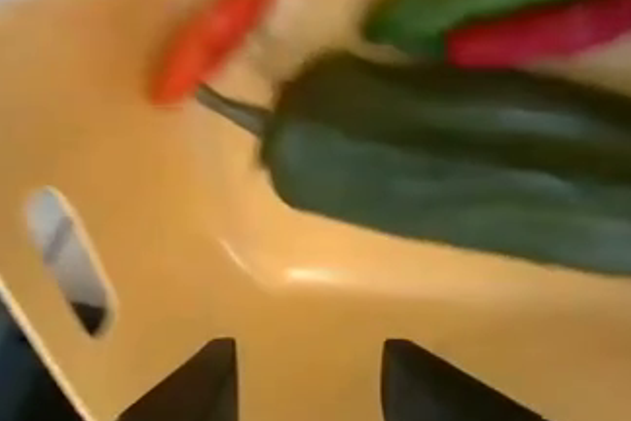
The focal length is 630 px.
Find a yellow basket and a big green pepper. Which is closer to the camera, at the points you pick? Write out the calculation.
Yellow basket: at (127, 275), depth ≈ 18.3 cm
Big green pepper: at (538, 168), depth ≈ 13.8 cm
Comparison: 13.8 < 18.3
Closer to the camera: big green pepper
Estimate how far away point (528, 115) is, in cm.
13.9
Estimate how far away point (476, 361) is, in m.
0.193
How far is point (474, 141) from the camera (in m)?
0.141
